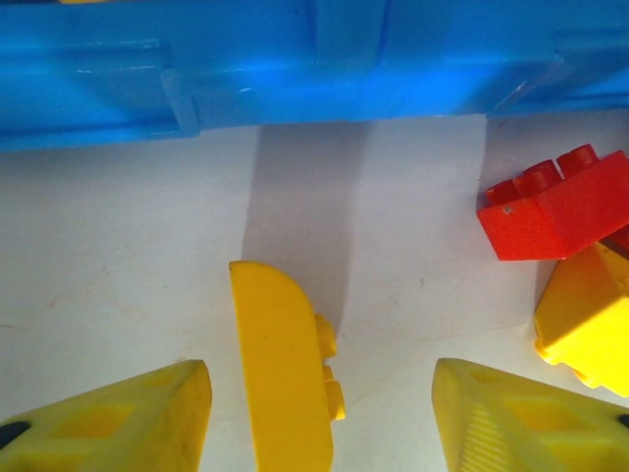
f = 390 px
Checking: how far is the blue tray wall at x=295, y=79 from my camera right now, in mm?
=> 79 mm from the camera.
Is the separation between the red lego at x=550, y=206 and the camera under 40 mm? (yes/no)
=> No
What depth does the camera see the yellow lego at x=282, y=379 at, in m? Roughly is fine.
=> The depth is 0.10 m.
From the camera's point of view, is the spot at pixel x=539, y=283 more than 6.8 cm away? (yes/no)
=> Yes
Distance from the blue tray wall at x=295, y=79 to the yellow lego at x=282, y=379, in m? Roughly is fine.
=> Just about 0.07 m.
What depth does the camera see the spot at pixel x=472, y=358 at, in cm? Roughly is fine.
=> It's 13 cm away.
